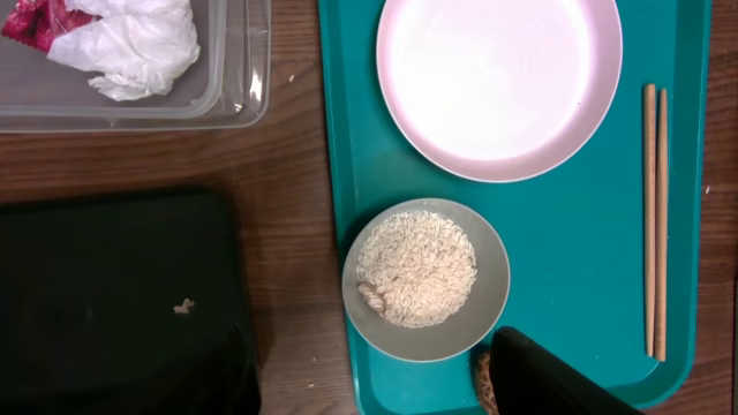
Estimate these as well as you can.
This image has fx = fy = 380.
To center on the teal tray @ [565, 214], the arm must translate right.
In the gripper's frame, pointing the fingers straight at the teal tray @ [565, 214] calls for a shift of 17 centimetres to the right and 7 centimetres down.
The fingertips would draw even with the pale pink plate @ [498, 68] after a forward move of 24 centimetres.
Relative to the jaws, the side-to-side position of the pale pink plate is 10 centimetres to the right.
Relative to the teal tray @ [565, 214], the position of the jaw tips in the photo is lower.
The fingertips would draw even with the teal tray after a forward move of 21 centimetres.
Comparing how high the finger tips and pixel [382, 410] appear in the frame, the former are higher.
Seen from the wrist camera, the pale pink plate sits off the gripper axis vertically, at 4 centimetres up.
